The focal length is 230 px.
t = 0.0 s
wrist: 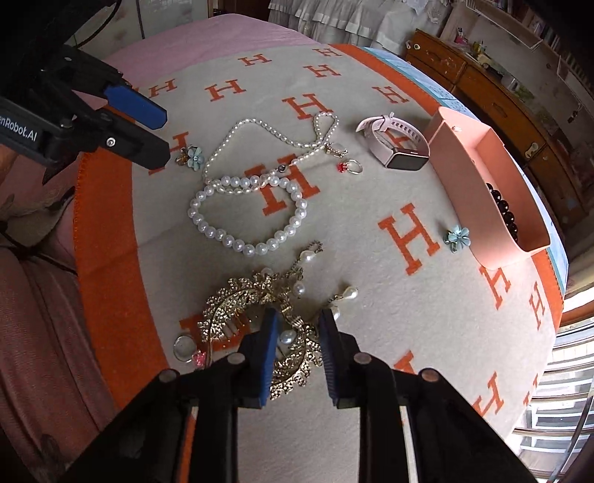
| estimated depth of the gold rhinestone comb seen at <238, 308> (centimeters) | 12.7 |
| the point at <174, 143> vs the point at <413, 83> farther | point at <413, 83> |
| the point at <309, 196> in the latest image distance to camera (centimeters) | 16.1 |
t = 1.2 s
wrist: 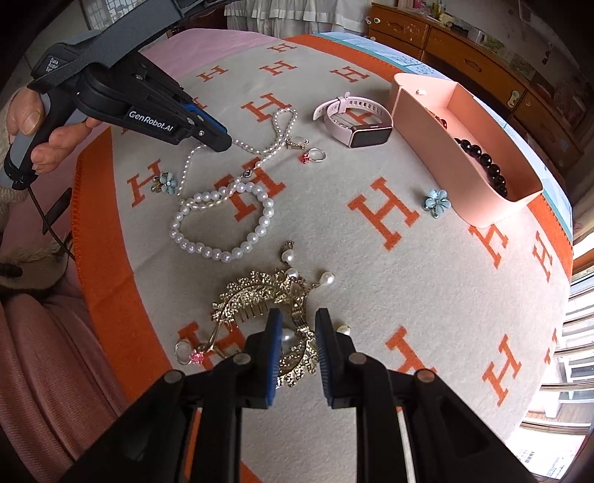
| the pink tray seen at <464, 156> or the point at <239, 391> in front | point at <239, 391> |
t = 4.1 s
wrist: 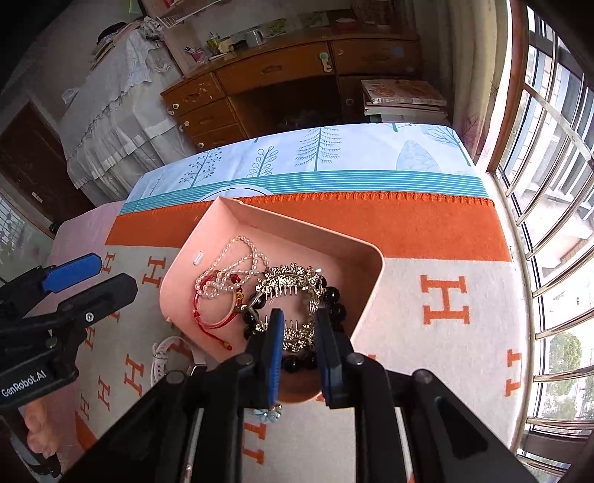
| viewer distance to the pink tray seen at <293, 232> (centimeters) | 20.5 |
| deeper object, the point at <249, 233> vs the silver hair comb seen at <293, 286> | point at <249, 233> |
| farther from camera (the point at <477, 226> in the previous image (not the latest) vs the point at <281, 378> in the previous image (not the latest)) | point at <477, 226> in the previous image (not the latest) |
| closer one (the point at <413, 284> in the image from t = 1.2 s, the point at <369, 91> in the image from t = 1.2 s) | point at <413, 284> in the image from t = 1.2 s |
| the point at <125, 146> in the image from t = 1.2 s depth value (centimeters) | 20.8 |
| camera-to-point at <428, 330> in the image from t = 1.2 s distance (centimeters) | 12.9 |
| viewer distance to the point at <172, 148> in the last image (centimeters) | 105.9 |
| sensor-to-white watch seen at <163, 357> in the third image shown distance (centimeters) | 19.6 |
